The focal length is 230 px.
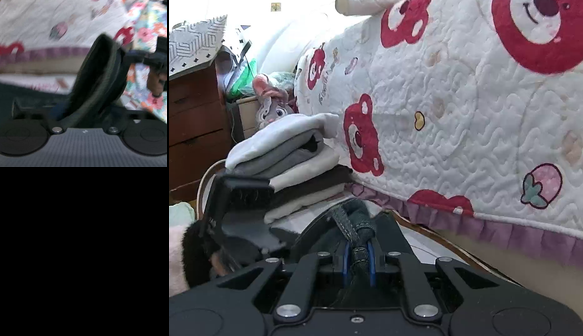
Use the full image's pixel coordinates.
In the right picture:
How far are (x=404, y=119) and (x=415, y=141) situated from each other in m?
0.058

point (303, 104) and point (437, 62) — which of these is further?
point (303, 104)

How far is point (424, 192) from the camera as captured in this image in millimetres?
513

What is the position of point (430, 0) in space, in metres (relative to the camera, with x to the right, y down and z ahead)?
(0.126, -0.369, 0.400)

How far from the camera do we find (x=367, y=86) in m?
0.617

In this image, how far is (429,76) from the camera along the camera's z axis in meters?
0.429

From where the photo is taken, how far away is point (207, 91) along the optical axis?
0.730 metres

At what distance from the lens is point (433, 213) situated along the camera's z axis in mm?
488

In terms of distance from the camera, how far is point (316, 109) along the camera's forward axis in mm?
980

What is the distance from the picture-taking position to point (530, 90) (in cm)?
27.0

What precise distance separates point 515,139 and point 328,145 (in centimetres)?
51.4

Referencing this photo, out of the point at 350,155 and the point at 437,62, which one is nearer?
the point at 437,62

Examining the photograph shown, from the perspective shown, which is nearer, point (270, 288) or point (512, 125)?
point (270, 288)

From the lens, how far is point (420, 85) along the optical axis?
0.457 metres

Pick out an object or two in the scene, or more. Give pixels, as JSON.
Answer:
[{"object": "dark jeans", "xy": [357, 224]}]

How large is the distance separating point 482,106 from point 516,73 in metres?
0.087

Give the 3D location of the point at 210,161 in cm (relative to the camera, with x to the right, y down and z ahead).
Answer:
(-70.0, -4.2, 81.2)

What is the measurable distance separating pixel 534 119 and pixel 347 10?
534 millimetres
